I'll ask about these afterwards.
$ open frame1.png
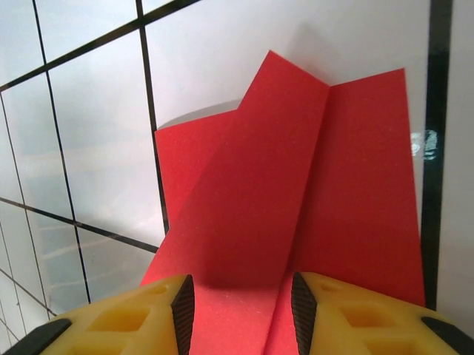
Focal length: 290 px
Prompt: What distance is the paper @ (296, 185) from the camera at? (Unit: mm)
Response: 84 mm.

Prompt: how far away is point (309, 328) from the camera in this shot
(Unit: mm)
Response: 75 mm.

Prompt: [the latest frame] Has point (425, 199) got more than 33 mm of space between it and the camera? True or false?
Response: True.

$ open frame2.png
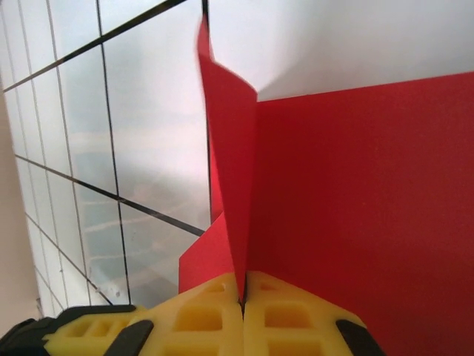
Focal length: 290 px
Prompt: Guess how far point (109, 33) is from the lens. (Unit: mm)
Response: 167 mm.

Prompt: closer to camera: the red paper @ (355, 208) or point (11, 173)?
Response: The red paper @ (355, 208).

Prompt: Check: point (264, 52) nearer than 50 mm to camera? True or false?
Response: False.

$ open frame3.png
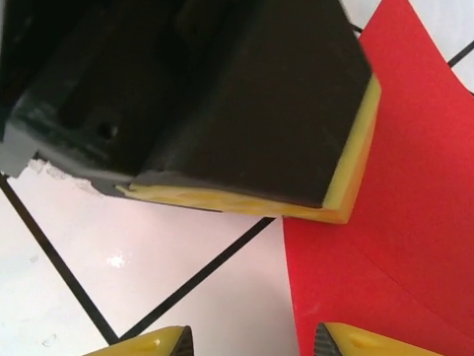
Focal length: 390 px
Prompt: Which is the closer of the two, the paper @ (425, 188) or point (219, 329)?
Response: Point (219, 329).

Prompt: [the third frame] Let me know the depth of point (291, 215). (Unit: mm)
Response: 107 mm.

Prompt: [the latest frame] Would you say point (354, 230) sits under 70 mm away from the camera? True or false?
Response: False.

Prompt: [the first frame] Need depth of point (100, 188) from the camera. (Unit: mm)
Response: 164 mm.

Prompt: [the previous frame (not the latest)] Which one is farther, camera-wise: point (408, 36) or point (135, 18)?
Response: Point (135, 18).

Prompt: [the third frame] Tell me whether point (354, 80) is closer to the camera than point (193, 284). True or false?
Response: True.

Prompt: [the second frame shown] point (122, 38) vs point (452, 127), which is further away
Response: Point (122, 38).

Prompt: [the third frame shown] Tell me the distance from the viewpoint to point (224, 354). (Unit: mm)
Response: 134 mm.

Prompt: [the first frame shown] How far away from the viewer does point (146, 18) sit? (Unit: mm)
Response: 114 mm.

